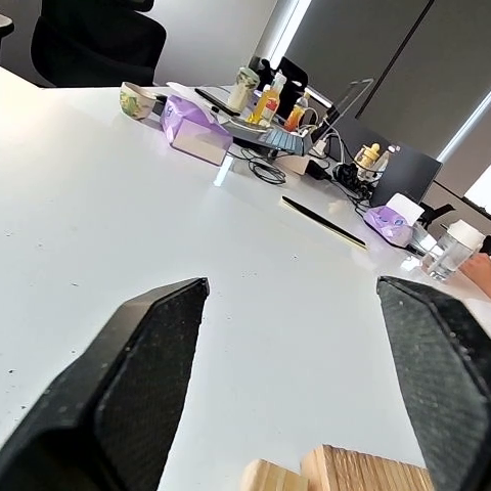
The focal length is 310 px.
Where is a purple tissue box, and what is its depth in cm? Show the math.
Pixel: (193, 132)
Endpoints: (162, 116), (229, 144)
Size in pixels = √((229 − 162)² + (144 − 116)²) = 73 px
Physical size ≈ 12.4 cm
Distance = focal length × physical size / size in pixels = 310 × 12.4 / 73 = 52.7 cm
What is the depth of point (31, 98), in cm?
39.1
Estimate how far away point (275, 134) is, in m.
0.920
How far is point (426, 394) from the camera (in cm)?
7.0
